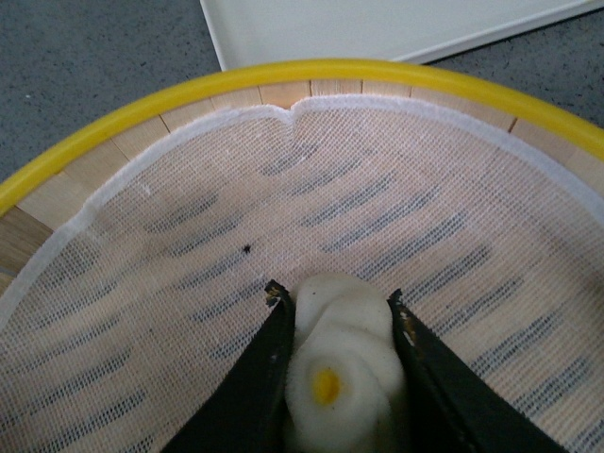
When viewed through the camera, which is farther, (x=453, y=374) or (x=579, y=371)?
(x=579, y=371)

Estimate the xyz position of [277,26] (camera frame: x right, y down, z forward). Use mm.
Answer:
(-15, -131, 238)

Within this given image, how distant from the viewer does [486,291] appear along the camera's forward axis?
11.6 cm

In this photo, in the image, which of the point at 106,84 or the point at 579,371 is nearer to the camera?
the point at 579,371

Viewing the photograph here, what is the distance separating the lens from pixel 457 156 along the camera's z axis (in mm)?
125

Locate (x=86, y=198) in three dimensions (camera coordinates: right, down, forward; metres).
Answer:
(-0.074, -0.011, 0.128)

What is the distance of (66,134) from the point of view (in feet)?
0.705

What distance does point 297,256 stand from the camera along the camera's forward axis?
12.9 centimetres

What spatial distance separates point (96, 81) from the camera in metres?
0.235

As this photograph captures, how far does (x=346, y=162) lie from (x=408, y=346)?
0.080 meters

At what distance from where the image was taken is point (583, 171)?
0.342 ft

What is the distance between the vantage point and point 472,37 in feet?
0.650

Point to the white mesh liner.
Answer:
[312, 209]

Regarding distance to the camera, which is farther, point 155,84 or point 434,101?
point 155,84

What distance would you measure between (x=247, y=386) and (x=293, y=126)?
9.7 cm

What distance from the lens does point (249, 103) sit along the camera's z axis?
131 mm

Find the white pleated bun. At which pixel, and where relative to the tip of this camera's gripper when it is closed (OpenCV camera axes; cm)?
(338, 368), offset (-0.2, 0.5, -2.9)

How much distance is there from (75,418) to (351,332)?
0.093 m

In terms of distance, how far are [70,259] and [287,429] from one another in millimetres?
101
